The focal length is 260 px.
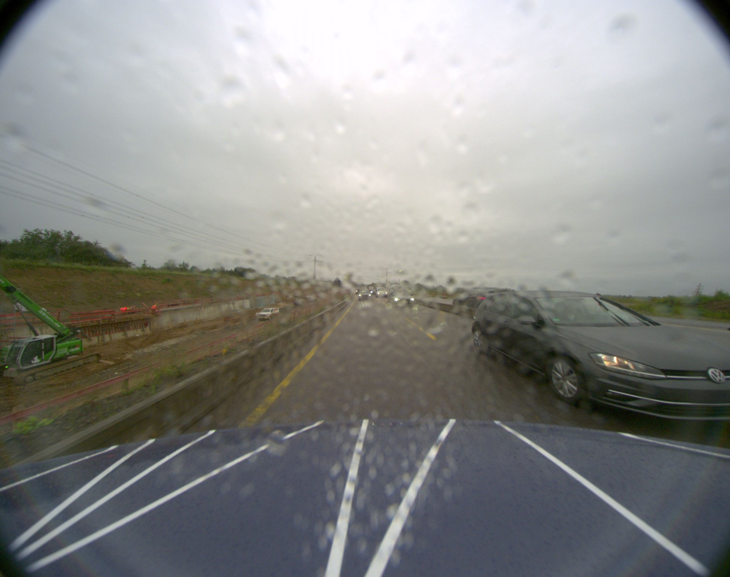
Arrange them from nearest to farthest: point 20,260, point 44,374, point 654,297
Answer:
1. point 44,374
2. point 654,297
3. point 20,260

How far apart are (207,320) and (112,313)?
1226 centimetres

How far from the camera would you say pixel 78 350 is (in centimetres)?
1916

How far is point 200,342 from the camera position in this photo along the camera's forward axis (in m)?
26.3

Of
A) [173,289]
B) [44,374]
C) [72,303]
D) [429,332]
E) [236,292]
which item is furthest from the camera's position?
[236,292]

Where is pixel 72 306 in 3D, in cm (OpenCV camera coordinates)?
(-3362, 176, 2934)

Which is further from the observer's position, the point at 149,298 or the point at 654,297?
the point at 149,298

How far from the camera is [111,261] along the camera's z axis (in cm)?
4952

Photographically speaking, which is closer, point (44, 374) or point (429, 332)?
point (429, 332)

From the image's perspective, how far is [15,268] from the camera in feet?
96.5

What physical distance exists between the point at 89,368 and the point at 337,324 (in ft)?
67.7

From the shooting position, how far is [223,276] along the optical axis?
7047 centimetres

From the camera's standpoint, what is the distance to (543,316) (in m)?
5.38

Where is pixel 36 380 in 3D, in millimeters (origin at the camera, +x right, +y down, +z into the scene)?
(-21282, 5736, 16524)

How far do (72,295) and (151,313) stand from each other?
7.76 m

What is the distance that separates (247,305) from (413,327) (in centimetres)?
6238

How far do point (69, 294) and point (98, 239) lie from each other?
98.1 feet

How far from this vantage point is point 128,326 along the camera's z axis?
32517mm

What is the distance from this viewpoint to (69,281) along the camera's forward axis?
32632 mm

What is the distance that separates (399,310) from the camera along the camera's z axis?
19195 millimetres

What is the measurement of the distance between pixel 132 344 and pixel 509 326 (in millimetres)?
33525

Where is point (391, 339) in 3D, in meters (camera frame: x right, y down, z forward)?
(0.83, 1.58, 8.45)

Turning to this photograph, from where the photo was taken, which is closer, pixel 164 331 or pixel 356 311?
pixel 356 311
